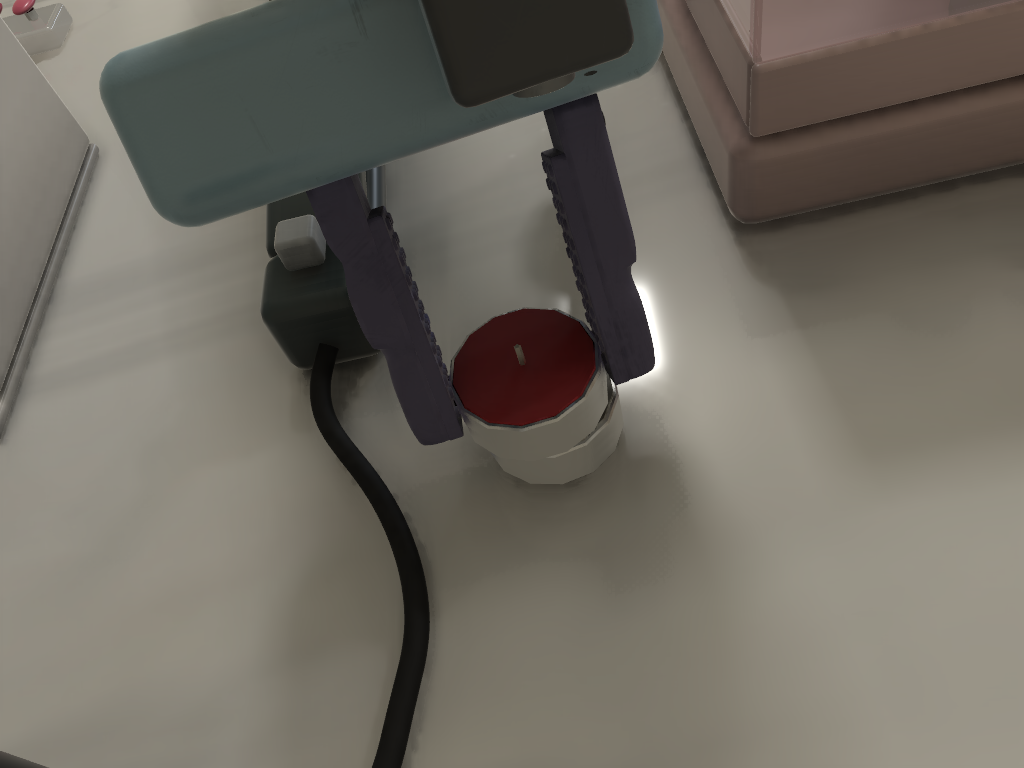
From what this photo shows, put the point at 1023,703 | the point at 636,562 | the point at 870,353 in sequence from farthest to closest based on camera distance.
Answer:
the point at 870,353 → the point at 636,562 → the point at 1023,703

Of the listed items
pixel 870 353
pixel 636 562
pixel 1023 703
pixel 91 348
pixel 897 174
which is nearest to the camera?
pixel 1023 703

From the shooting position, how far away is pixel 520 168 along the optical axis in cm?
29.2

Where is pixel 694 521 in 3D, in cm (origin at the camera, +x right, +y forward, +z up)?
(4.4, 19.8, -3.3)

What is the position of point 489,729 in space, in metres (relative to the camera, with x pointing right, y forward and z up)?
(-0.005, 0.178, -0.076)

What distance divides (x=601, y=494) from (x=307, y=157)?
0.108 m

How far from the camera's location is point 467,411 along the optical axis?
191mm

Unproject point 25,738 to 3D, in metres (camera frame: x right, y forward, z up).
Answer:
(-0.119, 0.199, -0.087)

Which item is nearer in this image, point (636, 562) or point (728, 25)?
point (636, 562)

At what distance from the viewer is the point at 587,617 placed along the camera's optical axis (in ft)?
0.620

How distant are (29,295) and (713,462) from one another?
24.4 centimetres

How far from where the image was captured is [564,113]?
0.554ft

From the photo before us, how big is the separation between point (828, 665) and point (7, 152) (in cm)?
31.3

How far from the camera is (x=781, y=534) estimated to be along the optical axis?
7.53 inches

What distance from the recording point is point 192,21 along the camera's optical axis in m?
0.417

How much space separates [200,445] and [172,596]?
0.048 metres

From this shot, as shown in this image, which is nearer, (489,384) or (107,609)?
(489,384)

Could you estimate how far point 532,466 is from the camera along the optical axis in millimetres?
205

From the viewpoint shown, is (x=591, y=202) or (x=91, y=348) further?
(x=91, y=348)

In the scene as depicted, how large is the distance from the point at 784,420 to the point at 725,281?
5.1cm

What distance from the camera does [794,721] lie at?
167 mm

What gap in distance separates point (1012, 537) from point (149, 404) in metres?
0.241

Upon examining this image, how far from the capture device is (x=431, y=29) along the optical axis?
13.2 centimetres
